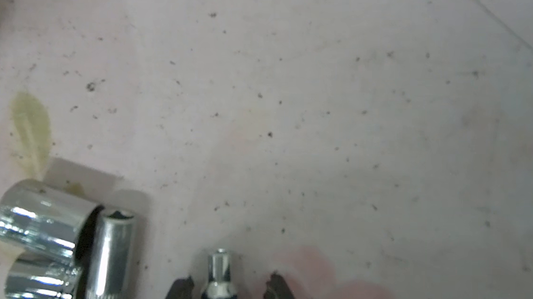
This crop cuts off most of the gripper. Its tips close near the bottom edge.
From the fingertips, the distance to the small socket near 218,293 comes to 0.2 cm.
